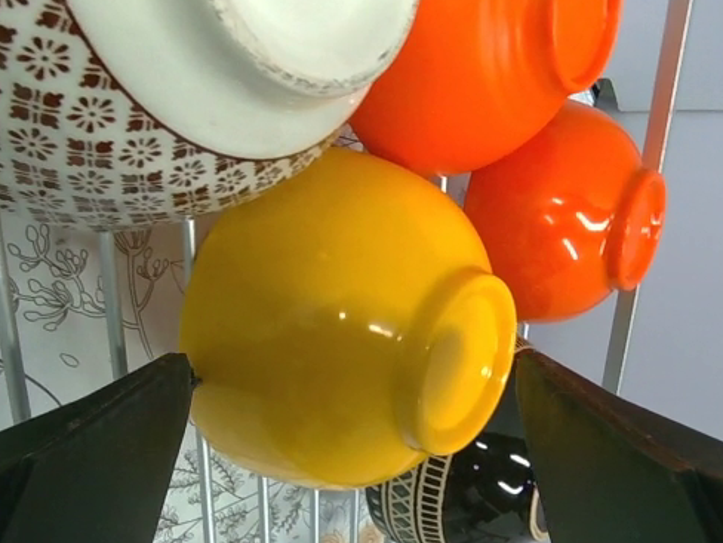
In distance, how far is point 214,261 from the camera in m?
0.146

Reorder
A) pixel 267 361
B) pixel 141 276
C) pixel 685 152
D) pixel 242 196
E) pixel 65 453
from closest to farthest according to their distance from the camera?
pixel 65 453
pixel 242 196
pixel 267 361
pixel 141 276
pixel 685 152

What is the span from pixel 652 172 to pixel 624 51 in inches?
9.15

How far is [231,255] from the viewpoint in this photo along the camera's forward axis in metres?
0.144

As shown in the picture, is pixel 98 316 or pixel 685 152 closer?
pixel 98 316

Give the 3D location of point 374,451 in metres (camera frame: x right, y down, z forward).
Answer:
(0.003, 0.046, 0.147)

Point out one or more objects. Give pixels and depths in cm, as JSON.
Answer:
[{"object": "white dotted-pattern bowl", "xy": [62, 92], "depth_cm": 8.4}, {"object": "dark patterned bowl", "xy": [476, 497], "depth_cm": 21.5}, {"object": "yellow-orange bowl", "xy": [329, 300], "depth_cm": 13.7}]

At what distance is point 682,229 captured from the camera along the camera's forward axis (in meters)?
0.428

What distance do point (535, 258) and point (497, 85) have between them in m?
0.090

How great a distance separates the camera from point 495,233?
234 mm

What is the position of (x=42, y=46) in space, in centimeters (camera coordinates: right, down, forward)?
(-4.4, -3.1, 8.0)

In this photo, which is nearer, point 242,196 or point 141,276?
point 242,196

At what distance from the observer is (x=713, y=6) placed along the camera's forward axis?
362 millimetres

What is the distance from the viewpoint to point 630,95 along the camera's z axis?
46.8 centimetres

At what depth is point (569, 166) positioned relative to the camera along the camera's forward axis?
22.7 centimetres

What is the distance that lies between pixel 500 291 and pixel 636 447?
8.1 centimetres

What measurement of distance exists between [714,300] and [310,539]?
0.312 meters

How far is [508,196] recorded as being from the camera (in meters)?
0.229
